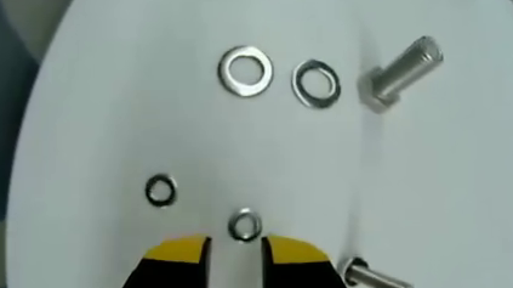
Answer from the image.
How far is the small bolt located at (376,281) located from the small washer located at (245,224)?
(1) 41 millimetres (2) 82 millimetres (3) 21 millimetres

2

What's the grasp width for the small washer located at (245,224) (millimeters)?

19 millimetres

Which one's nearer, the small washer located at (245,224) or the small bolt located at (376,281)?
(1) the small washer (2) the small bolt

2

